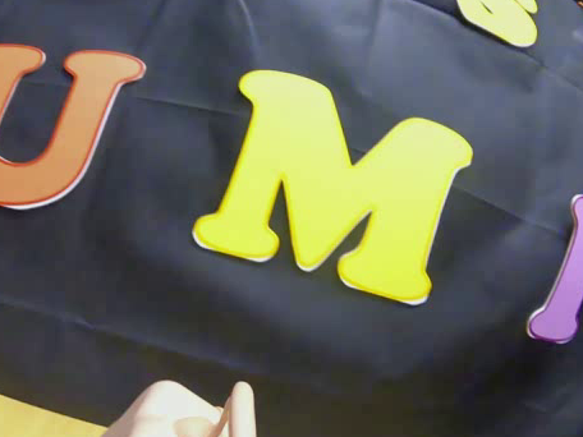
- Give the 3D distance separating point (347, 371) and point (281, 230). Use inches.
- 9.5 inches.
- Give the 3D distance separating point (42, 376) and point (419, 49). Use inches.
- 31.0 inches.
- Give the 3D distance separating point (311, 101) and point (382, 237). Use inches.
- 8.9 inches.
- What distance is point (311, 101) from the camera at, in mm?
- 527 millimeters.
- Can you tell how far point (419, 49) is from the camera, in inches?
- 21.9 inches.
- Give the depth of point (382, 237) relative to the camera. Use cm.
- 53.2 centimeters.
